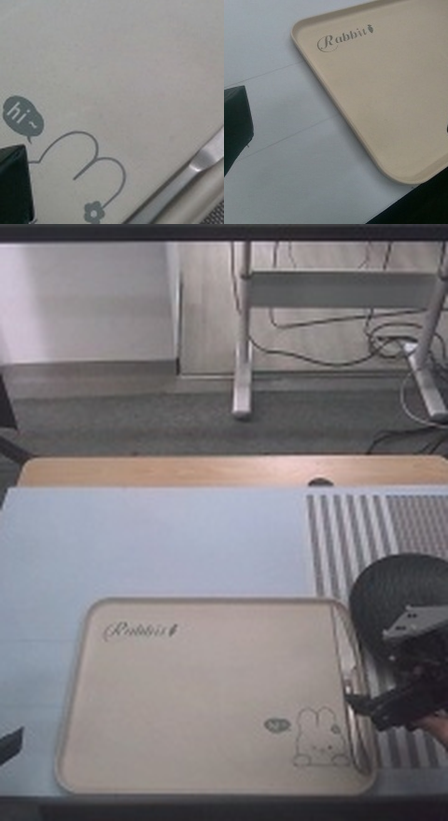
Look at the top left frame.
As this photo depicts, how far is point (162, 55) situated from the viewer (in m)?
0.201

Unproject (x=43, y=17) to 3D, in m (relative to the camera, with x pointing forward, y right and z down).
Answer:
(0.231, -0.044, -0.062)

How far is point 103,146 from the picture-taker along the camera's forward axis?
0.608 feet

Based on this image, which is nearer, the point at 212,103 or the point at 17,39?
the point at 212,103

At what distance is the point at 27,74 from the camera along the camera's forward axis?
0.214 meters

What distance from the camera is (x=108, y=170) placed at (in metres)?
0.179

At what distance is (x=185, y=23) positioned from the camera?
206 millimetres

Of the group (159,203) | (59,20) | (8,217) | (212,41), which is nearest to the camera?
(8,217)

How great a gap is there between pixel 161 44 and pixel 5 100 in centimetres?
10.0

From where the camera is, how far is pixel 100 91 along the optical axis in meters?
0.200

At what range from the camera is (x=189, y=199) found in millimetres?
162

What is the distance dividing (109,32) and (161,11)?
0.036 metres

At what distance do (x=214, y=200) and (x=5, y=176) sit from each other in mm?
113

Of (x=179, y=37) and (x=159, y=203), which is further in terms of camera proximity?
(x=179, y=37)

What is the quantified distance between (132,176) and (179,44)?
8.6 cm

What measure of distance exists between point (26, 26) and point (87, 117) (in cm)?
8.0

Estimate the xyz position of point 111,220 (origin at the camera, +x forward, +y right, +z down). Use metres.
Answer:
(0.168, 0.000, 0.056)

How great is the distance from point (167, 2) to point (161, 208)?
13.1cm

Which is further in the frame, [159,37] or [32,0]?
[32,0]

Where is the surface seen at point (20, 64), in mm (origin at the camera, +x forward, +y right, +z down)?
(219, -56, -29)

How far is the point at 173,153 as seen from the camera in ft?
0.573

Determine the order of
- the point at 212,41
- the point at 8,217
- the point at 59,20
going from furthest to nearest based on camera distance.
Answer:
the point at 59,20
the point at 212,41
the point at 8,217

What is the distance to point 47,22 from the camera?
22.8 cm
